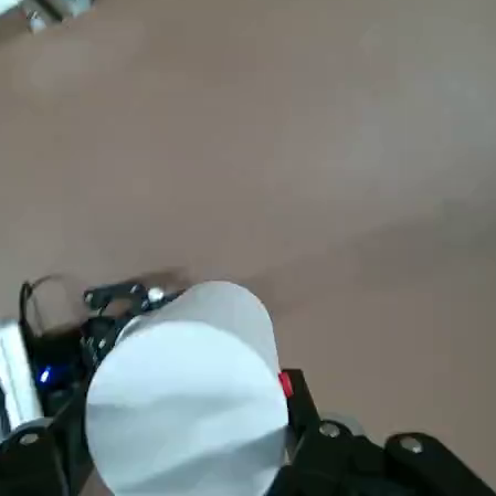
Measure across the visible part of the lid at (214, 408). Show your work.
True size ≈ 5.5 cm
Opposite edges: (87, 408), (286, 408)
Size in pixels = 286 - 87 = 199 px
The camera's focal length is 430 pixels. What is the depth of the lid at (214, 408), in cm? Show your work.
Depth = focal length × true size / size in pixels = 430 × 5.5 / 199 = 11.9 cm
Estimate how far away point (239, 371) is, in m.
0.12
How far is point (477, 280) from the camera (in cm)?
47.1
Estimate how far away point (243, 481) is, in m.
0.12
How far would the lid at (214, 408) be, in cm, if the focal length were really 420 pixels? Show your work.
Depth = focal length × true size / size in pixels = 420 × 5.5 / 199 = 11.6 cm
